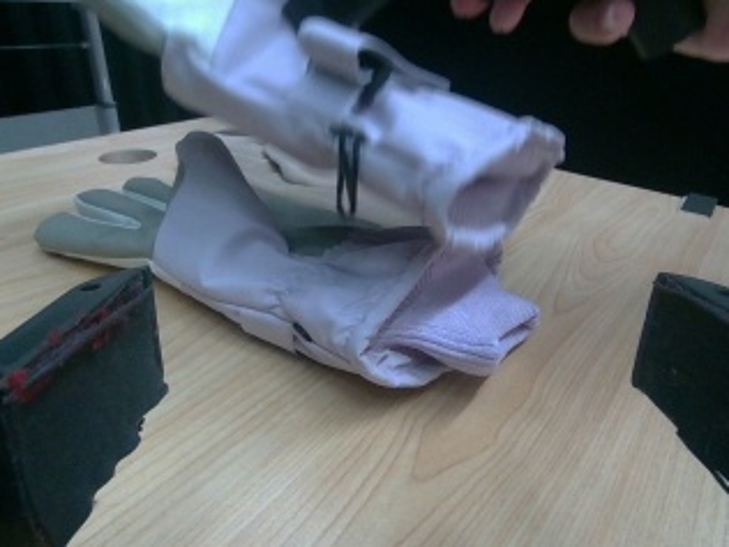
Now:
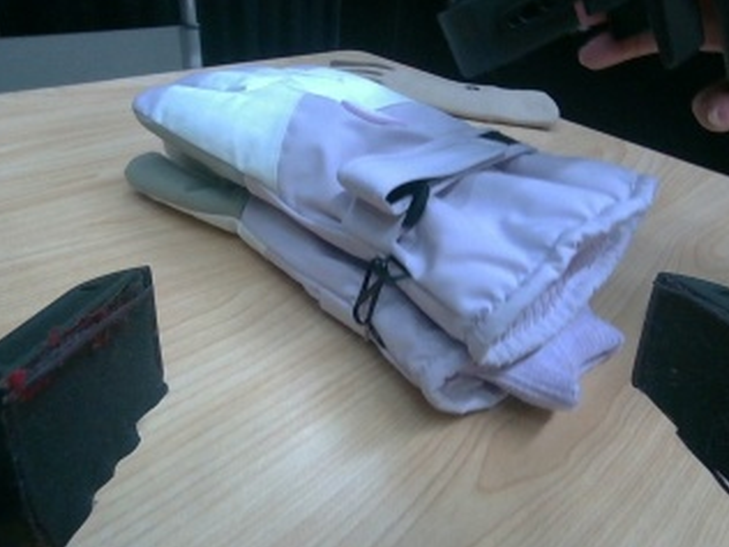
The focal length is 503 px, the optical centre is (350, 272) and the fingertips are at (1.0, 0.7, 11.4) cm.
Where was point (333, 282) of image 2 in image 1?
[253, 298]
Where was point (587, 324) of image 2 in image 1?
[502, 299]
